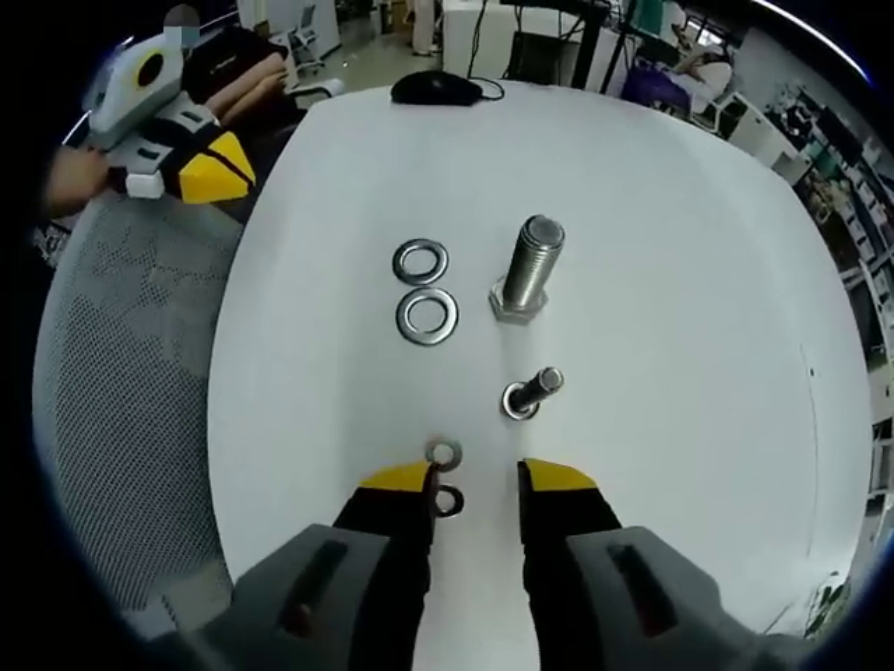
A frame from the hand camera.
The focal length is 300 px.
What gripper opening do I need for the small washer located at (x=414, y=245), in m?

About 0.035 m, judging by the image.

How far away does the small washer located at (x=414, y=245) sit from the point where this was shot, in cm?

Depth: 18.7 cm.

